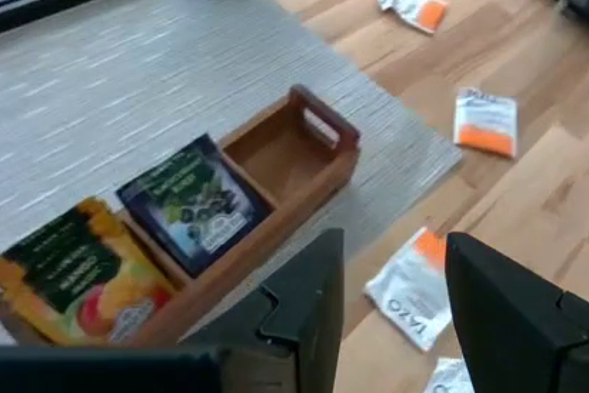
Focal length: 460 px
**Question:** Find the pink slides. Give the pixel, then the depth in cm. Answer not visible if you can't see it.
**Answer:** not visible

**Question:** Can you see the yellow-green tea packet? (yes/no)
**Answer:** Yes

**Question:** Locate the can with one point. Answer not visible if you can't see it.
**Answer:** not visible

